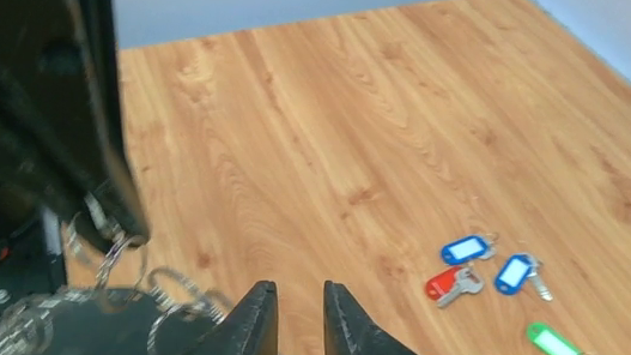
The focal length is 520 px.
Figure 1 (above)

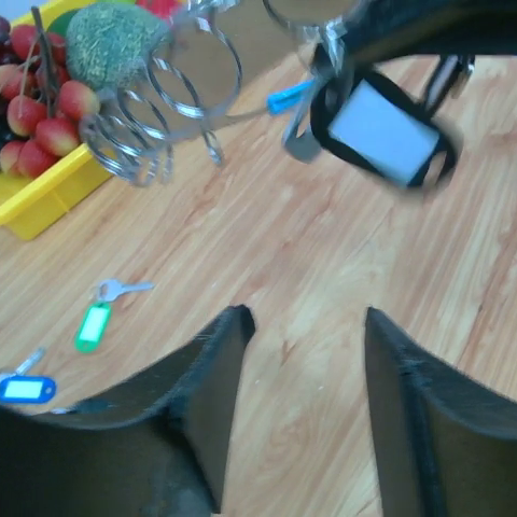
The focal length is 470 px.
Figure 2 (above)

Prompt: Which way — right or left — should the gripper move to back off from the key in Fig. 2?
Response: Right

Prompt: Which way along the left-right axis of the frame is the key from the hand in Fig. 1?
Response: Right

